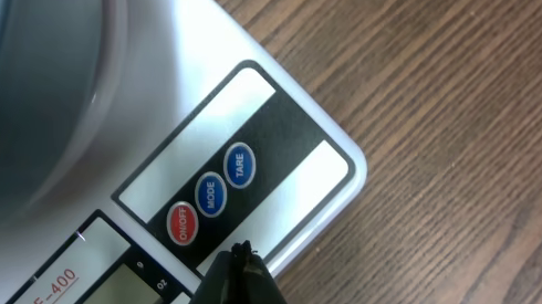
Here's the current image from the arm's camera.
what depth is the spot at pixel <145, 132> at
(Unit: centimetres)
12.0 cm
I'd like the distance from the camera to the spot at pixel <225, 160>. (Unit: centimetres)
12.4 cm
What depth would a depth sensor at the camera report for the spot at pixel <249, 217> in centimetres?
12.7 cm
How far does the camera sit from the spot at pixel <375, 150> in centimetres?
14.5 cm
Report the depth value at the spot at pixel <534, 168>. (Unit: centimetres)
14.7 cm
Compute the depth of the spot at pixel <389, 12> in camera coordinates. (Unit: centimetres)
14.4 cm
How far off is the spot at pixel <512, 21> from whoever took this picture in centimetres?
14.5 cm
